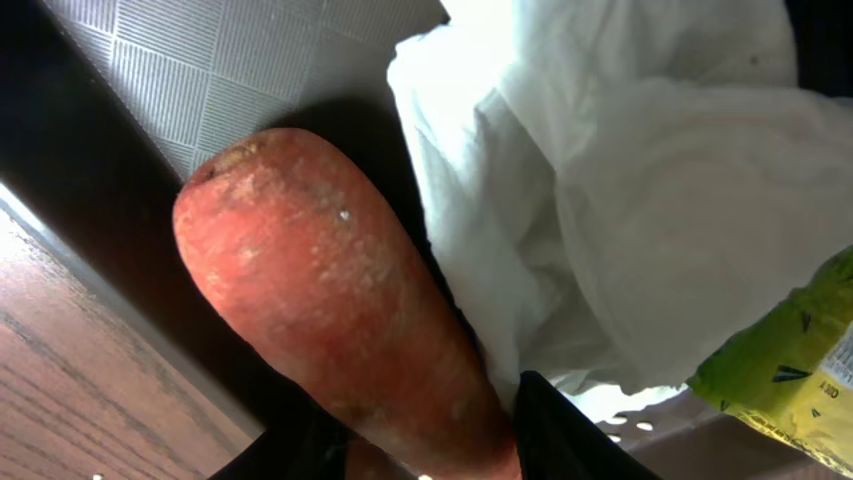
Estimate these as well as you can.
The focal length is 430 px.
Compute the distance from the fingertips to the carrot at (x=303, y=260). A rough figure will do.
The Euclidean distance from the gripper fingertips to the carrot at (x=303, y=260) is 5 centimetres.

